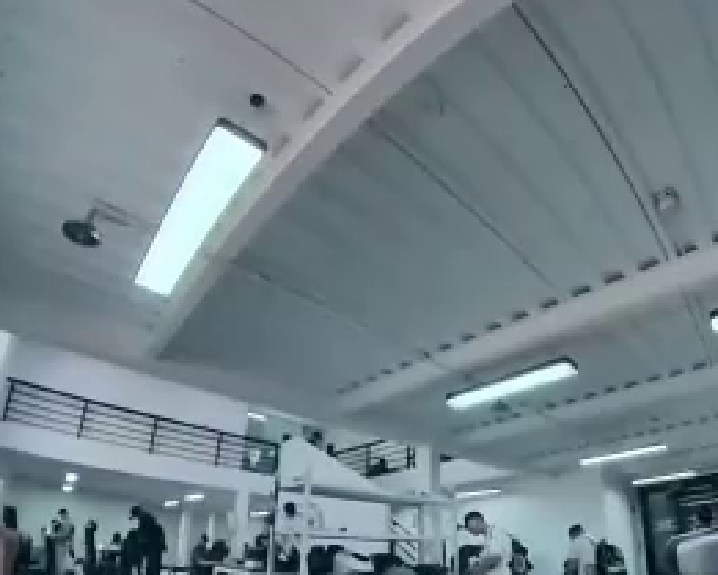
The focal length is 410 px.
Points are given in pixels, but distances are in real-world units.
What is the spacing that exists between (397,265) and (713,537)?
2354 millimetres

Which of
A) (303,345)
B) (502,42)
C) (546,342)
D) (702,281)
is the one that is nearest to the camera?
(502,42)

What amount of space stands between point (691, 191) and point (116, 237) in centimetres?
304.5

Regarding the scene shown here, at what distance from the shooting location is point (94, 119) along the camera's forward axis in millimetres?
1763

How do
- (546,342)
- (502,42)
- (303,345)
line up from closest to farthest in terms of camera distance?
(502,42) < (546,342) < (303,345)

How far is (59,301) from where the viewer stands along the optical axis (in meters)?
2.881

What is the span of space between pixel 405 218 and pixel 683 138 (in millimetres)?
1341

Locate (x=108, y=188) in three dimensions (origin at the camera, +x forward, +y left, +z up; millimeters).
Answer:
(2088, 1257, 552)

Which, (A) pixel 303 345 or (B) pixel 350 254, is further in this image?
(A) pixel 303 345

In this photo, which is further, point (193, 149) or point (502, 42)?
point (193, 149)

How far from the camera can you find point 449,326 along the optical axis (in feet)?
9.696

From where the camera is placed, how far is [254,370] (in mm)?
3749

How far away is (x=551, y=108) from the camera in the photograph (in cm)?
159.3

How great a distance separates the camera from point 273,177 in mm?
1814

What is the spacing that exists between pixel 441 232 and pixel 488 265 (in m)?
0.388

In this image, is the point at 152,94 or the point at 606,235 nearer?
the point at 152,94

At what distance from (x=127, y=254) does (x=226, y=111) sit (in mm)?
1234

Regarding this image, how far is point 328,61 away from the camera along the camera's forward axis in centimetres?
156.3

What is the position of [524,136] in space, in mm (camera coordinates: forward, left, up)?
(1712, -662, 664)

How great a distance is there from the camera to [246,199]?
2004 millimetres

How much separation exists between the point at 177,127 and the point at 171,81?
224 millimetres

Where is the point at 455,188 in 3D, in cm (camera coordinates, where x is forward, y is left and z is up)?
(199.0, -43.8, 47.7)

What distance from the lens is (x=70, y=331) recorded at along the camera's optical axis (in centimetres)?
286.9
